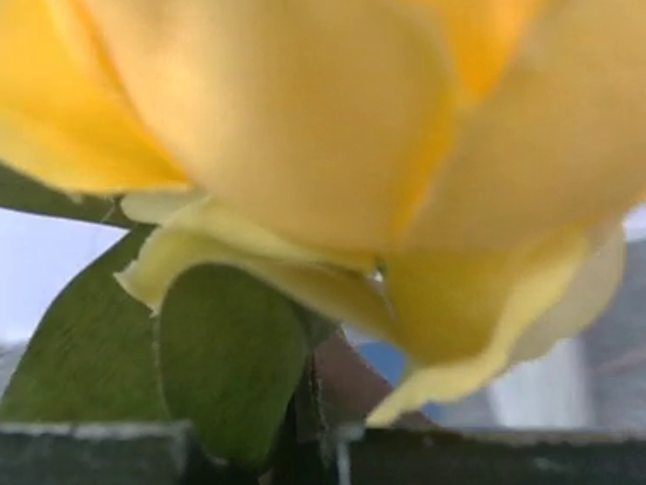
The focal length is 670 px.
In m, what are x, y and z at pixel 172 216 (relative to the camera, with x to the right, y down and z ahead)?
(-0.017, -0.003, 0.076)

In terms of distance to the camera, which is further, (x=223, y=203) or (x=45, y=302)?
(x=45, y=302)

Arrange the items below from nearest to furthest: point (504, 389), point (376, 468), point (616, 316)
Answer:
point (376, 468), point (504, 389), point (616, 316)

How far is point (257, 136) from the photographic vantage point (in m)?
0.065

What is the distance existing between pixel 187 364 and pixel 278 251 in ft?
0.061

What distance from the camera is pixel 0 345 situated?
41.78 inches

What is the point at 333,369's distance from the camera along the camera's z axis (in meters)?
0.098

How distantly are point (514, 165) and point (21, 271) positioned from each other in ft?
3.224

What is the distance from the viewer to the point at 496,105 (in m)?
0.063

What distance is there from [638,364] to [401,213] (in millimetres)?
653

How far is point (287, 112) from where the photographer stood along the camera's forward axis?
0.063 meters

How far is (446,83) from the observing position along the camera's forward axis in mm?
63

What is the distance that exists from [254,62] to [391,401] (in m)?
0.046

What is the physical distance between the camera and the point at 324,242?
0.073m

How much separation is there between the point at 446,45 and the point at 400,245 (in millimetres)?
21

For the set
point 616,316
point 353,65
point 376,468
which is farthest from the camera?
point 616,316

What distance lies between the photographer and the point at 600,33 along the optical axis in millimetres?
60

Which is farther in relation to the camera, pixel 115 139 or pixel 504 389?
pixel 504 389

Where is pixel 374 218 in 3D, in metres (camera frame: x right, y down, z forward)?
(0.005, -0.003, 0.070)

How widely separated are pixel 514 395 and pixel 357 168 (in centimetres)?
53.8

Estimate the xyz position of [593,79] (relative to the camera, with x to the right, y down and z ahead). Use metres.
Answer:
(0.025, -0.015, 0.062)

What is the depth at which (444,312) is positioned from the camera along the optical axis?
0.246ft

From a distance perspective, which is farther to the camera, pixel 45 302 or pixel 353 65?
pixel 45 302
